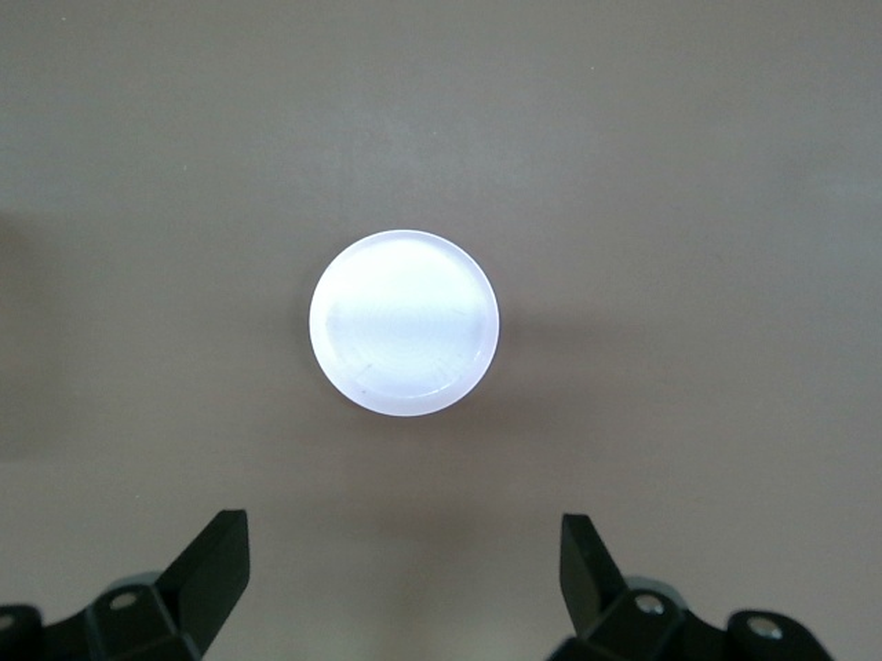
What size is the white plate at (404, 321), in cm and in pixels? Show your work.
Real size ≈ 18.5 cm
Opposite edges: (309, 323), (499, 323)
Size in the image = 499 - 309 = 190 px
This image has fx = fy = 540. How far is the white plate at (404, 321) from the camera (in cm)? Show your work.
Depth = focal length · real size / size in the image = 540 · 18.5 / 190 = 52.6 cm
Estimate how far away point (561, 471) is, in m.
0.567
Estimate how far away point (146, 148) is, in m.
0.502
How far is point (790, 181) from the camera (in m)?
0.517
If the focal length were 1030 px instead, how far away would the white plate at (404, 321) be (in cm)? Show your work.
Depth = focal length · real size / size in the image = 1030 · 18.5 / 190 = 100.3 cm
